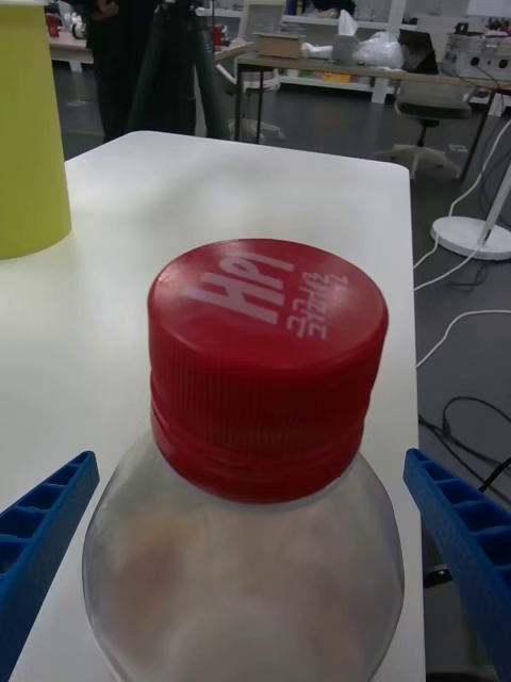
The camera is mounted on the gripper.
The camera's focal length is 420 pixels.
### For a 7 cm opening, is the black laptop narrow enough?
no

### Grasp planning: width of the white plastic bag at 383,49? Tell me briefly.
About 23.0 cm, judging by the image.

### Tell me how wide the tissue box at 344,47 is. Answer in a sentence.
I'd say 13.2 cm.

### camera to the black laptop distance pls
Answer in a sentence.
I'd estimate 217.2 cm.

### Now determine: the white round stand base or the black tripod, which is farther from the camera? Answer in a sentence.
The white round stand base is the more distant one.

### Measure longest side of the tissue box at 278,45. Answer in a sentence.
That's around 23.9 cm.

